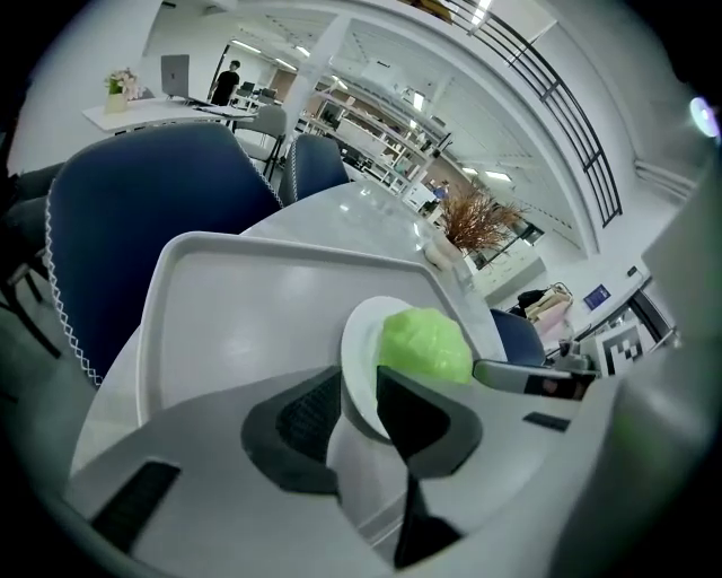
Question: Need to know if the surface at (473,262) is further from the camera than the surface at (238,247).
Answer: Yes

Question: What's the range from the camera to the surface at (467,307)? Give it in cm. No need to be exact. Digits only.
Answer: 44

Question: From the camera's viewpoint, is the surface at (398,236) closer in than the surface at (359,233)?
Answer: No

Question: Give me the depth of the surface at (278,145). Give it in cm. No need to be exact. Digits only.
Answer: 105

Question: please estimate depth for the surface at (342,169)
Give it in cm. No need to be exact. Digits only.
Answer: 62

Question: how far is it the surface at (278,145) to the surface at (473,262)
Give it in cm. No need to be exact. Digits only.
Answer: 553

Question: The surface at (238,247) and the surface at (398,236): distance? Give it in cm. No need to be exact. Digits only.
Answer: 39

